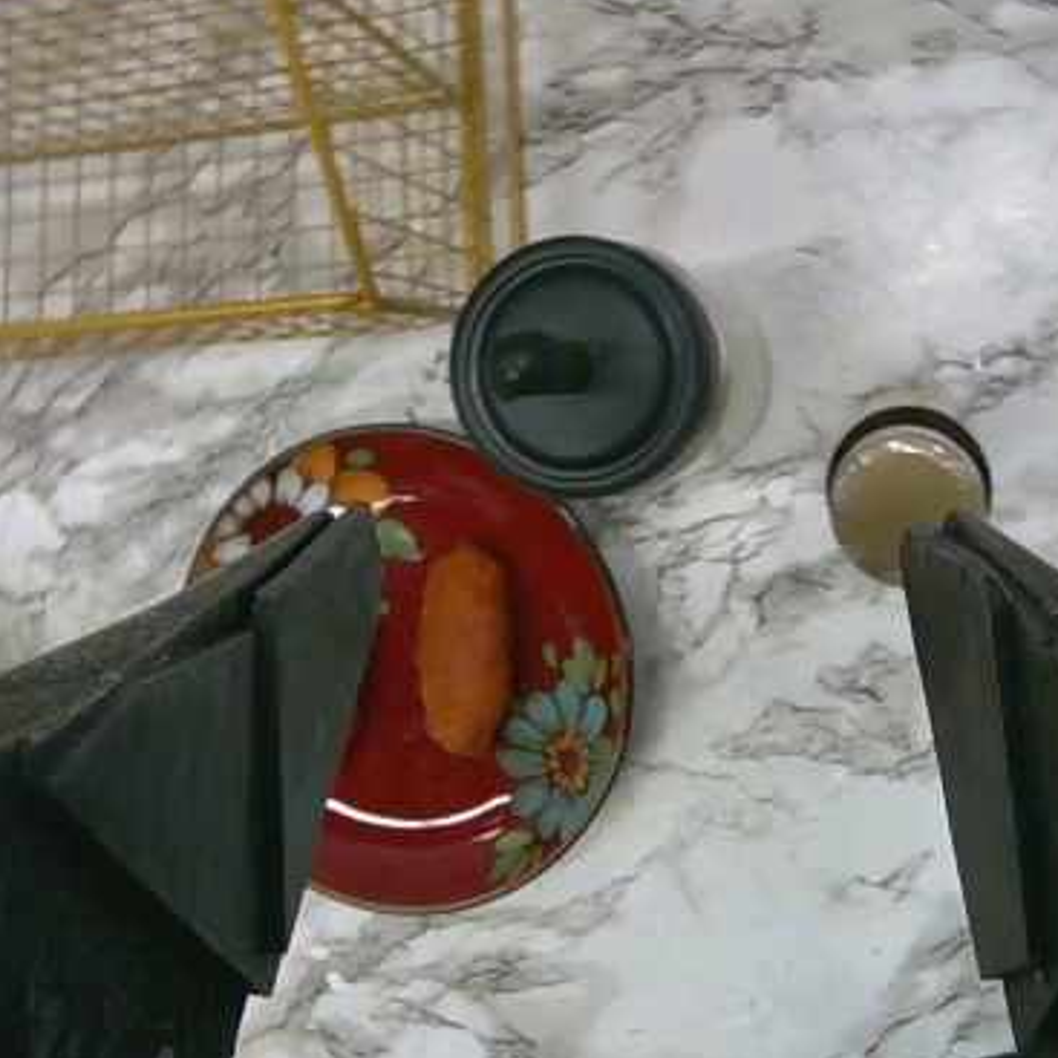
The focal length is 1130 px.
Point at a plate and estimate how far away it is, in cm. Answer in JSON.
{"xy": [428, 828], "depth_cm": 37.3}
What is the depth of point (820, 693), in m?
0.36
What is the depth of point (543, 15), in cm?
37.7
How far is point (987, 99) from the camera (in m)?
0.35
